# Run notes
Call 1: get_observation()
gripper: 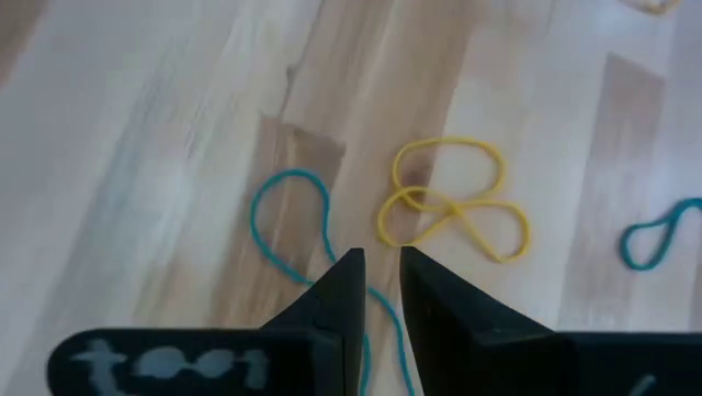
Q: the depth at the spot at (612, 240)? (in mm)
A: 197 mm
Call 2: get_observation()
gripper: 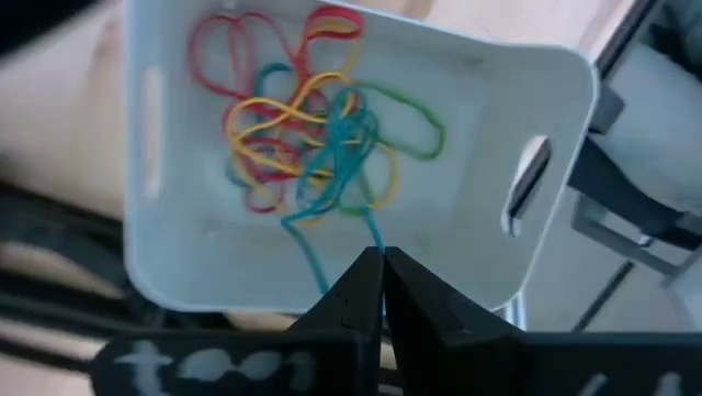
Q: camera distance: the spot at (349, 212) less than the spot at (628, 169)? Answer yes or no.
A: yes
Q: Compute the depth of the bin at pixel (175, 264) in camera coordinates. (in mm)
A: 175 mm
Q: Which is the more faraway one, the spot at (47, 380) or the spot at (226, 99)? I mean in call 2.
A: the spot at (47, 380)
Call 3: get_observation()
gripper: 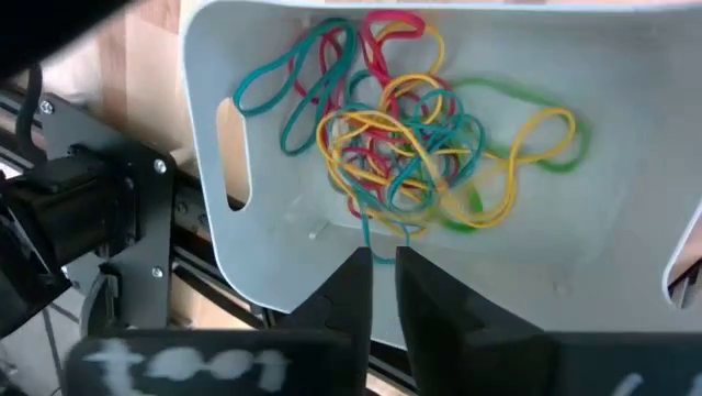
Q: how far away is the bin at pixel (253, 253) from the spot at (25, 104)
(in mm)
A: 219 mm
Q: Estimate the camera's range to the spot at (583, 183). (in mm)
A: 173 mm
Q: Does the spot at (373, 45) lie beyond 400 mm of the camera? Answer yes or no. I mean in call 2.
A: no
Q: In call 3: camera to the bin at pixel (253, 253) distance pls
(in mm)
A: 196 mm
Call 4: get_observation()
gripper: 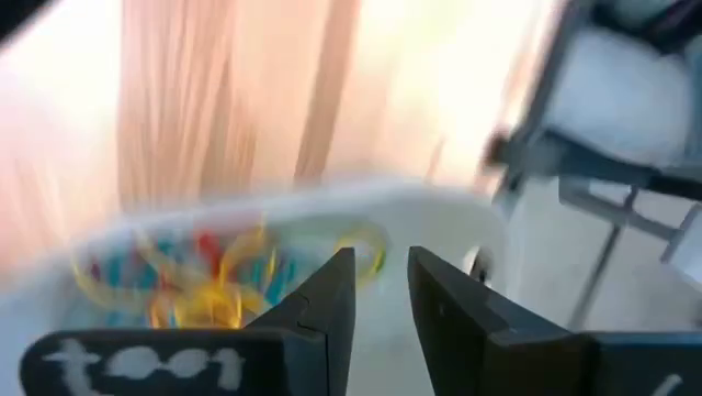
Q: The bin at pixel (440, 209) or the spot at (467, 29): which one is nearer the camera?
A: the spot at (467, 29)
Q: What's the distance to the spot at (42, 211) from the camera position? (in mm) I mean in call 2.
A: 187 mm
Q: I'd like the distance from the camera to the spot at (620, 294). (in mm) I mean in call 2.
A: 1182 mm
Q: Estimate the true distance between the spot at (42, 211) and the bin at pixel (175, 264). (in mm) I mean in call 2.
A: 83 mm
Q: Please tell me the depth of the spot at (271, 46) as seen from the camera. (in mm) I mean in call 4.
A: 173 mm
